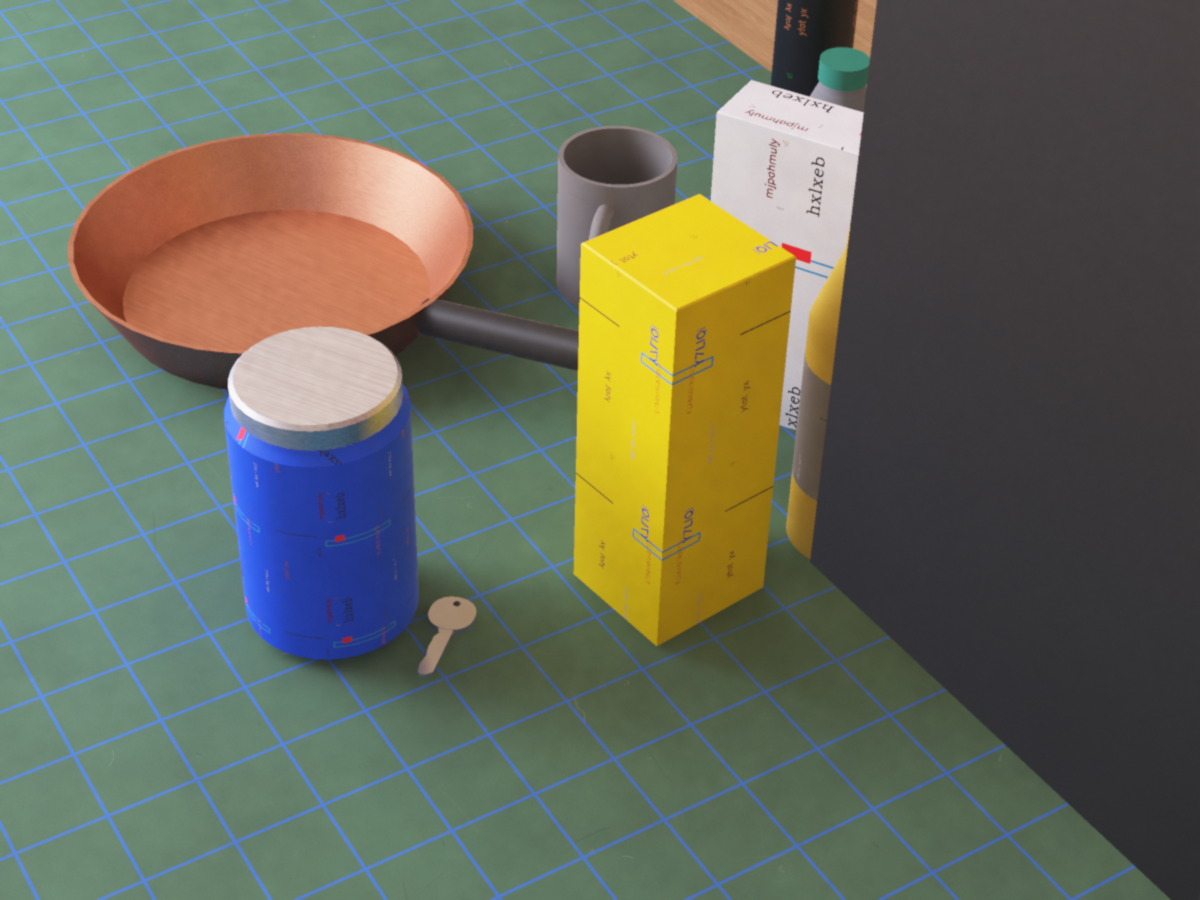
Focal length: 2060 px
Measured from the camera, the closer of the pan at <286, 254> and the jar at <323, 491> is the jar.
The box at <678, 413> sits 94 cm from the camera.
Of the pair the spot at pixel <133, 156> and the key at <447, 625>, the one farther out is the spot at pixel <133, 156>.
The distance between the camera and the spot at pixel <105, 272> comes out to 124 cm.
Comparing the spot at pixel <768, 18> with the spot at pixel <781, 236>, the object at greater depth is the spot at pixel <768, 18>.
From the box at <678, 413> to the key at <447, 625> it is 18 cm.
